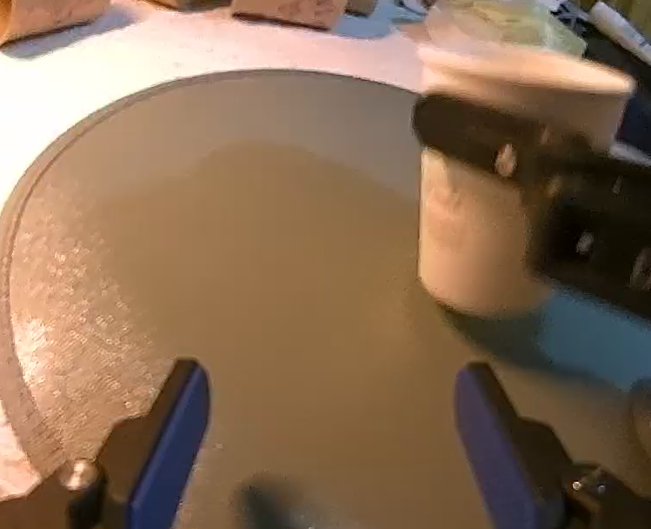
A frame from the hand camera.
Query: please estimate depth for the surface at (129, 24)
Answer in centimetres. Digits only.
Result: 33.7
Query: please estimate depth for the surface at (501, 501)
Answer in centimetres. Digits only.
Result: 8.3
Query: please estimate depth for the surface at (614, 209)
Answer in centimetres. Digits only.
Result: 8.0
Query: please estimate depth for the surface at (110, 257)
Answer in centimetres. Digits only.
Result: 18.0
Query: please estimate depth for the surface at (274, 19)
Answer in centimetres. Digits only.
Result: 39.6
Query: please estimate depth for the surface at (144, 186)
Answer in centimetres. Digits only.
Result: 21.2
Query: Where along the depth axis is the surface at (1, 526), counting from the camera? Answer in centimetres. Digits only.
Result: 6.7
